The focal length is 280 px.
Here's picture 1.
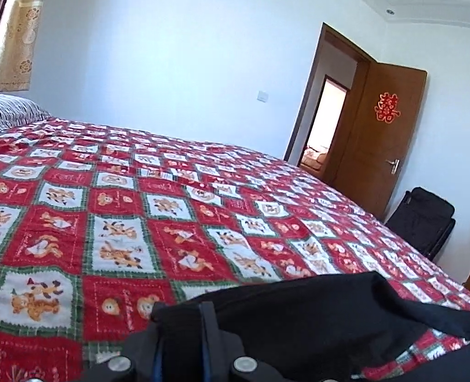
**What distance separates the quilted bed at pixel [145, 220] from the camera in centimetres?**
43 centimeters

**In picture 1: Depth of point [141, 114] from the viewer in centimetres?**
216 centimeters

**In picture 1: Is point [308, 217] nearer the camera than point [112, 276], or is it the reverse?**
point [112, 276]

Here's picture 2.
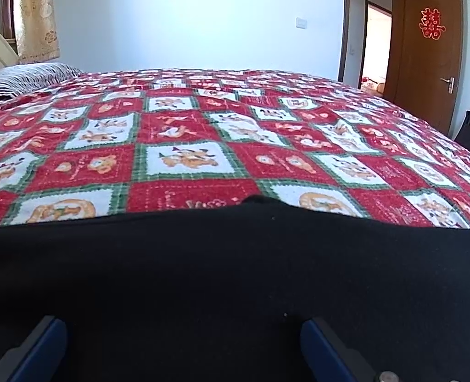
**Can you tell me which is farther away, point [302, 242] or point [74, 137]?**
point [74, 137]

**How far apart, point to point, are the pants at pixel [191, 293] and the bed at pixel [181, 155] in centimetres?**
18 centimeters

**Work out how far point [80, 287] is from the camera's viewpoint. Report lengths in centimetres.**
10 centimeters

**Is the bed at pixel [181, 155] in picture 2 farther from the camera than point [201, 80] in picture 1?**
no

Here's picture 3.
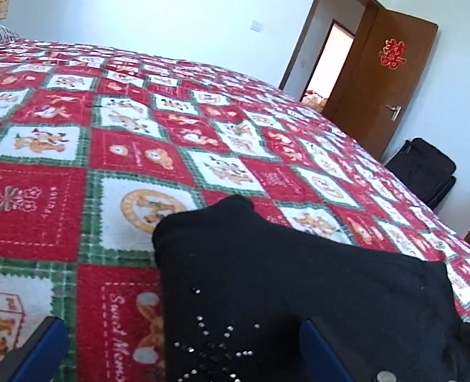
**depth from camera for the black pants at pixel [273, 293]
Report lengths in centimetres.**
12 centimeters

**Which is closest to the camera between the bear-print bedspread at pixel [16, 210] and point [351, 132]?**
the bear-print bedspread at pixel [16, 210]

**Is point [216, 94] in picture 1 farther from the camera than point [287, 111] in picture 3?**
yes

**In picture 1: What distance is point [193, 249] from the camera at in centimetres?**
39 centimeters

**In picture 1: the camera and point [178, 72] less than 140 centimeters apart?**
no

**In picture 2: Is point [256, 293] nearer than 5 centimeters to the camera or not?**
no

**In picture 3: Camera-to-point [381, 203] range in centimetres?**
49 centimeters

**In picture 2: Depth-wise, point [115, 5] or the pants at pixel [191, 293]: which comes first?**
the pants at pixel [191, 293]

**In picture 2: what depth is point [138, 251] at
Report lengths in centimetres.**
12 centimeters

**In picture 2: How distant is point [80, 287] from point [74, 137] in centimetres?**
27 centimeters

